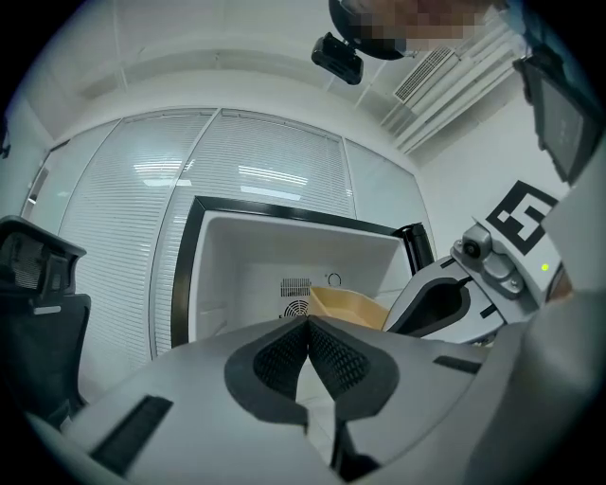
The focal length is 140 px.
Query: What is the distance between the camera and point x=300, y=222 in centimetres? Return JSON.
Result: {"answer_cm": 21.1}
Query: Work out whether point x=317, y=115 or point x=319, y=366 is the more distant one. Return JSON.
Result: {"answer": "point x=317, y=115"}
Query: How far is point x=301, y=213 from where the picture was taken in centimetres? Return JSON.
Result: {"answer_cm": 21.6}
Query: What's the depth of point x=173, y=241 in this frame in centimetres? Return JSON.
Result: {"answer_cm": 53.5}
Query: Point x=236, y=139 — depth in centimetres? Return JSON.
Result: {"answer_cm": 77.0}
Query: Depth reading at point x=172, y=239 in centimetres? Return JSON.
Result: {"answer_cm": 53.5}
